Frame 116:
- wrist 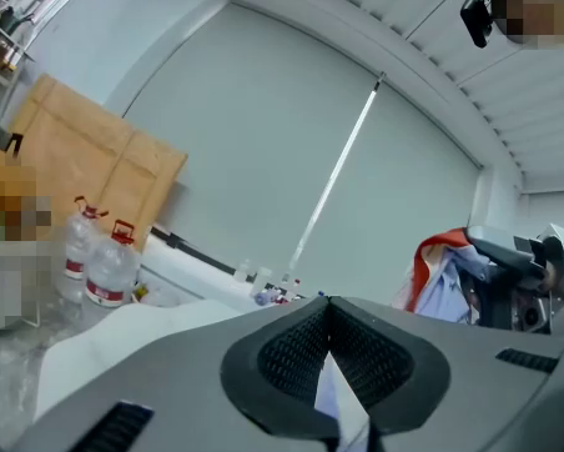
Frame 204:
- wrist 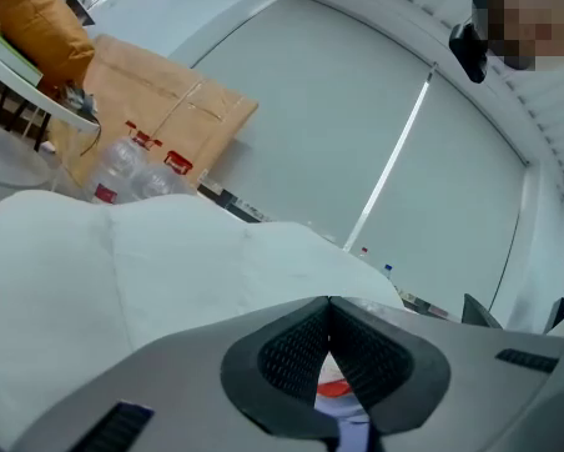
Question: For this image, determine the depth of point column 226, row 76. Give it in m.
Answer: Approximately 1.28 metres.

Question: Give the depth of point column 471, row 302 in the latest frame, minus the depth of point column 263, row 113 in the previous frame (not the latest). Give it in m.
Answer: -0.63 metres.

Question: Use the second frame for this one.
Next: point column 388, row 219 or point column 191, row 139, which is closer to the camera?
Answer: Point column 191, row 139.

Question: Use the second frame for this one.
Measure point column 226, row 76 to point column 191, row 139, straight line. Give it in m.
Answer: Approximately 0.77 metres.

